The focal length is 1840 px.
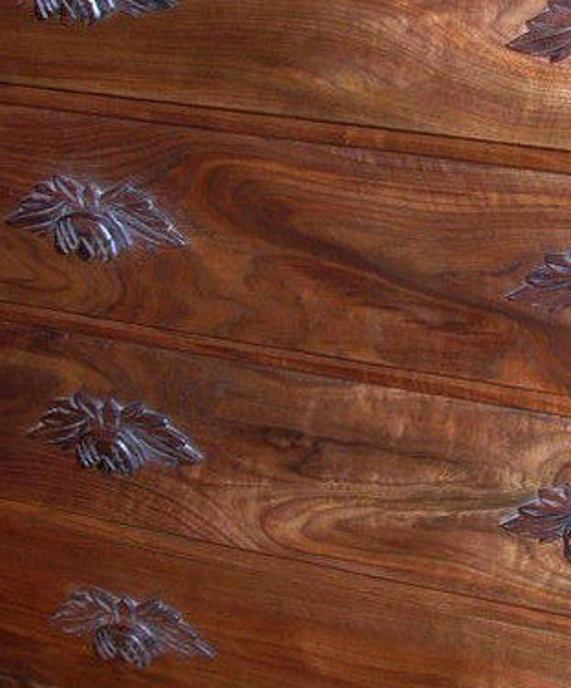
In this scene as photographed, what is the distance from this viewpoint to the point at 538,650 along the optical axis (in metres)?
1.41

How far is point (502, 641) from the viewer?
1.42 meters

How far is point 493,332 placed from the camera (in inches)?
51.8

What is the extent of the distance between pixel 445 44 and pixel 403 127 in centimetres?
7

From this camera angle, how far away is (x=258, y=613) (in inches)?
59.7

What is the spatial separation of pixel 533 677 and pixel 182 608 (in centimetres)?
31

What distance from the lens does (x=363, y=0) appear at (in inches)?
49.5

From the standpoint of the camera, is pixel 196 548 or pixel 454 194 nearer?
pixel 454 194

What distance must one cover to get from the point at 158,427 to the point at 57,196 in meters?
0.20

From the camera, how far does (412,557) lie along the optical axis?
1.42 metres

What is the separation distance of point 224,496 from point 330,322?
0.64 feet

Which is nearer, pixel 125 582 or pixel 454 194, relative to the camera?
pixel 454 194

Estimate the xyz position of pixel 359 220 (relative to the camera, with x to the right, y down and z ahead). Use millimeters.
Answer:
(53, -89, 1326)

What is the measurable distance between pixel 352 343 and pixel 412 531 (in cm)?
16

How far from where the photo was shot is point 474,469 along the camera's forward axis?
1.37 meters

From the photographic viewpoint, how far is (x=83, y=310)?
148cm

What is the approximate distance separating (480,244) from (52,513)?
19.3 inches

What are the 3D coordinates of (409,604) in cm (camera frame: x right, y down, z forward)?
(10, 20, 144)

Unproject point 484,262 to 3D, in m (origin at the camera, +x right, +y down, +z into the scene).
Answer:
(0.14, -0.06, 1.30)

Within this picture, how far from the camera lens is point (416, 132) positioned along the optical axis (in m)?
1.28
